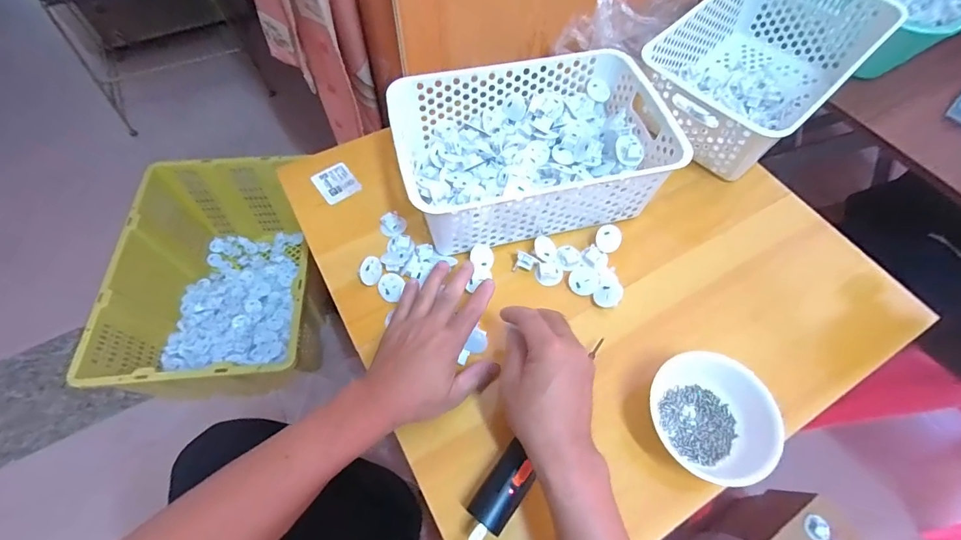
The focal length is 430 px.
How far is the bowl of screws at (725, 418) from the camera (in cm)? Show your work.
Edges: (719, 353), (719, 485)
True size ≈ 12.8 cm
Size in pixels = 485 - 353 = 132 px
Depth = focal length · true size / size in pixels = 430 · 12.8 / 132 = 41.7 cm
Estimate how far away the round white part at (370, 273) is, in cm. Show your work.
Edges: (370, 255), (370, 286)
True size ≈ 3.5 cm
Size in pixels = 286 - 255 = 31 px
Depth = focal length · true size / size in pixels = 430 · 3.5 / 31 = 48.5 cm
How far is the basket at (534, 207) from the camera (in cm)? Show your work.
Edges: (401, 176), (676, 122)
True size ≈ 34.8 cm
Size in pixels = √((676 - 401)² + (176 - 122)²) = 280 px
Depth = focal length · true size / size in pixels = 430 · 34.8 / 280 = 53.4 cm
